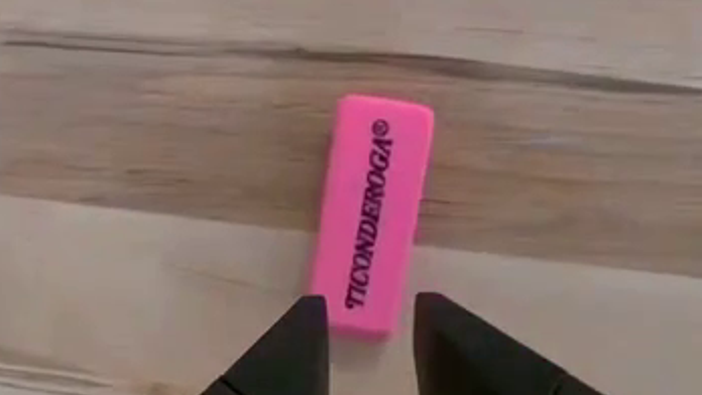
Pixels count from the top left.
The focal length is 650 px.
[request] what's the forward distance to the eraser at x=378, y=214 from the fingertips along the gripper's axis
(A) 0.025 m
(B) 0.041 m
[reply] (B) 0.041 m
